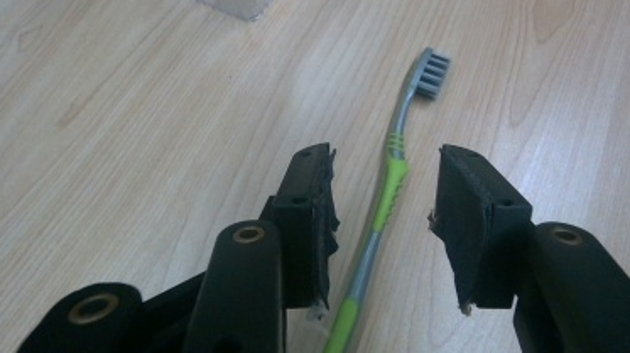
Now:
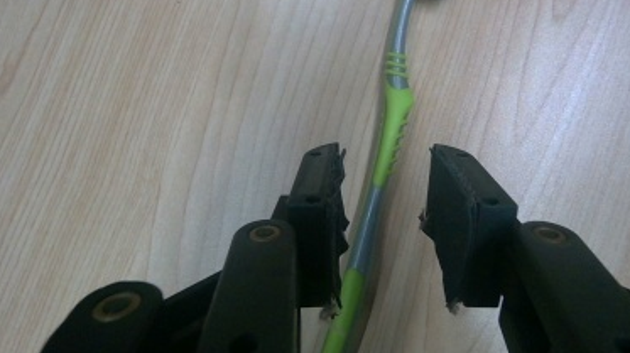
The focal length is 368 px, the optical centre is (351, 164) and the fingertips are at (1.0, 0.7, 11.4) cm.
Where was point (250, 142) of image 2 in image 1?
[272, 189]
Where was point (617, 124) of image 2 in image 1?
[556, 204]
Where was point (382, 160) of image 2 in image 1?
[381, 211]
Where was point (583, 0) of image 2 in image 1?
[530, 115]
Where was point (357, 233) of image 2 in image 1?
[355, 269]
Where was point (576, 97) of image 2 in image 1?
[527, 181]
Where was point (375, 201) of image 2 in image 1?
[374, 243]
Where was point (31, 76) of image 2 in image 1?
[92, 116]
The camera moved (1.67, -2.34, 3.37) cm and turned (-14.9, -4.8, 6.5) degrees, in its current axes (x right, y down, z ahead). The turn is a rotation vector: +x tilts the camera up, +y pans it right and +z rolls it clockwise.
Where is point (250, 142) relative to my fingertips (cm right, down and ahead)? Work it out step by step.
Match in image 1: (272, 189)
Lens distortion: small
Without the rotation = (272, 189) rotated by (14.9, 4.8, -6.5) degrees = (301, 100)
Disparity in x = 301 - 250 = 51 px
Pixels from centre = 301 - 351 = -50 px
Depth = (focal length * move right - pixels from centre * move ahead) / disparity = (368 * 1.67 - (-50) * 3.37) / 51 = (614.56 - (-168.5)) / 51 = 783.06 / 51 = 15.4 cm
Right of the camera = (x - centre x) * depth / focal length = (250 - 351) * 15.4 / 368 = -4.2 cm
Down from the camera = (y - centre y) * depth / focal length = (142 - 164) * 15.4 / 368 = -0.9 cm
Offset = (right, down, depth) - fingertips = (-4.2, -0.9, 15.4) - (1.0, 0.7, 11.4) = (-5.2, -1.6, 4.0) cm
Is that point where the fingertips would close? no
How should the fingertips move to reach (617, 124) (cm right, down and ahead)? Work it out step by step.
Match in image 1: (556, 204)
Lens distortion: small
Without the rotation = (556, 204) rotated by (14.9, 4.8, -6.5) degrees = (600, 80)
Disparity in y = 80 - 124 = -44 px
Pixels from centre = 80 - 164 = -84 px
Depth = (focal length * move down - pixels from centre * move ahead) / disparity = (368 * (-2.34) - (-84) * 3.37) / (-44) = (-861.12 - (-283.08)) / (-44) = -578.04 / (-44) = 13.1 cm
Right of the camera = (x - centre x) * depth / focal length = (617 - 351) * 13.1 / 368 = 9.5 cm
Down from the camera = (y - centre y) * depth / focal length = (124 - 164) * 13.1 / 368 = -1.4 cm
Offset = (right, down, depth) - fingertips = (9.5, -1.4, 13.1) - (1.0, 0.7, 11.4) = (8.5, -2.1, 1.7) cm
Is that point where the fingertips would close? no
